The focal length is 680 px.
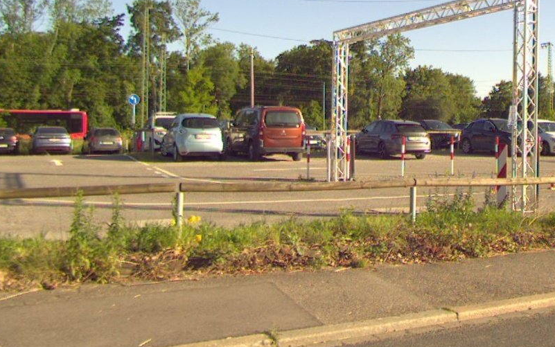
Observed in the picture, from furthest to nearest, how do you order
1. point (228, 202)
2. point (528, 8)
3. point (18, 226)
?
point (228, 202) > point (528, 8) > point (18, 226)

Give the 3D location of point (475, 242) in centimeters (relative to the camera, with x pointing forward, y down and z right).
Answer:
(819, 82, 244)

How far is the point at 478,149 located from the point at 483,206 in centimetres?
1653

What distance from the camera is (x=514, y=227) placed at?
28.8ft

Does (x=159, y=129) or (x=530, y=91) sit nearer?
(x=530, y=91)

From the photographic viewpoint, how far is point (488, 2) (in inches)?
427

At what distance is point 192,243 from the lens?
735 cm

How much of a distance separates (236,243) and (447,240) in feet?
8.45

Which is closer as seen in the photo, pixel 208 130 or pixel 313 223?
pixel 313 223

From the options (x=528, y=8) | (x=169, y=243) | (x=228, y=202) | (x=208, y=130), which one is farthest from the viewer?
(x=208, y=130)

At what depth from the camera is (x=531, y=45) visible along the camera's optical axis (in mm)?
10107

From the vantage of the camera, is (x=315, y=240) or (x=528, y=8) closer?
(x=315, y=240)

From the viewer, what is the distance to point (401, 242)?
26.4 ft

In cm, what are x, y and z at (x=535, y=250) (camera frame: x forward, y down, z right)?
(791, 90, 309)

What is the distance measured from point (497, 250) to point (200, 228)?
3.51 meters

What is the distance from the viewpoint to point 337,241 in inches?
311

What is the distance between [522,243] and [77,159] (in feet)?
51.2

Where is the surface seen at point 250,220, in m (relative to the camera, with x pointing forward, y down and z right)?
(8.71, 0.55, -0.31)

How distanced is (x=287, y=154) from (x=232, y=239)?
1479 centimetres

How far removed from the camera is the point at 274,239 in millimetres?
7856

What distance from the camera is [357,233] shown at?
8.17 metres

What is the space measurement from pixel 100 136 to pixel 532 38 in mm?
30650

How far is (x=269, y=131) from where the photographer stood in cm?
2315
